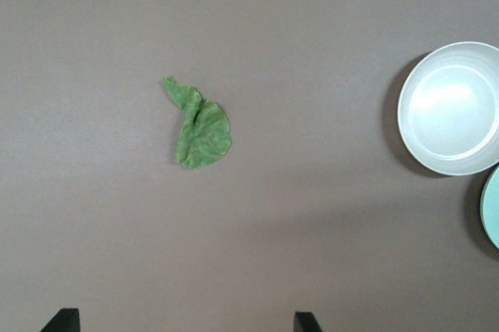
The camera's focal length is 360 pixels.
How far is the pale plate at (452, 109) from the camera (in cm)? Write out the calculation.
Real size ≈ 19.4 cm
Opposite edges: (452, 44), (452, 174)
Apparent size = 174 - 44 = 130 px
Distance = focal length × real size / apparent size = 360 × 19.4 / 130 = 53.7 cm
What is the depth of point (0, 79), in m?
0.561
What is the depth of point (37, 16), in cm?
54.9
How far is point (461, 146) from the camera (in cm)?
56.5
